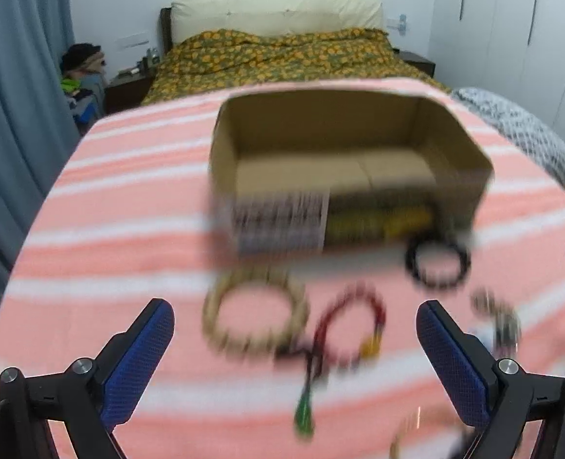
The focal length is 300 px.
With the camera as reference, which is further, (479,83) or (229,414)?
(479,83)

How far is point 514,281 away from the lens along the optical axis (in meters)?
0.261

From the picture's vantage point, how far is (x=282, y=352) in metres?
0.231

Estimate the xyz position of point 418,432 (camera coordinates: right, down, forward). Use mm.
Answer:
(102, 157, 174)

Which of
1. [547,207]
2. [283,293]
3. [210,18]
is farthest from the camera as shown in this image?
[210,18]

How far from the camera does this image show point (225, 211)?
0.827 ft

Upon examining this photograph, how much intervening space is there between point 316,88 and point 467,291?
31.0 cm

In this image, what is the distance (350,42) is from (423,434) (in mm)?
2313

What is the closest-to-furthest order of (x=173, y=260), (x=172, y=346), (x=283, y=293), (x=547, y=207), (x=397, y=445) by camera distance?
(x=397, y=445)
(x=172, y=346)
(x=283, y=293)
(x=173, y=260)
(x=547, y=207)

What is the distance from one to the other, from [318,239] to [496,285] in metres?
0.204

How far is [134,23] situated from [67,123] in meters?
1.014

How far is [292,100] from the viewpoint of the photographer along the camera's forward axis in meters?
0.377

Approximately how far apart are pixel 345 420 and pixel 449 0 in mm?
3037

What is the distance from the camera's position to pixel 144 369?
85 millimetres

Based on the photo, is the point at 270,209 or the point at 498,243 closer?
the point at 270,209

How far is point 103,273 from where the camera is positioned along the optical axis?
0.938ft

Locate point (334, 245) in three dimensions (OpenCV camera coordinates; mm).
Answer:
(52, 16, 298)

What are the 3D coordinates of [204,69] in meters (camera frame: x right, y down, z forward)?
(-0.509, -1.014, 1.678)

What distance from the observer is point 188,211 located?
13.89 inches

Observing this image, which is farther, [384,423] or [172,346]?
[172,346]

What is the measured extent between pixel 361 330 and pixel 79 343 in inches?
10.45

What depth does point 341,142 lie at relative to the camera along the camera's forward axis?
1.408 ft

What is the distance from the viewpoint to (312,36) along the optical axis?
73.84 inches
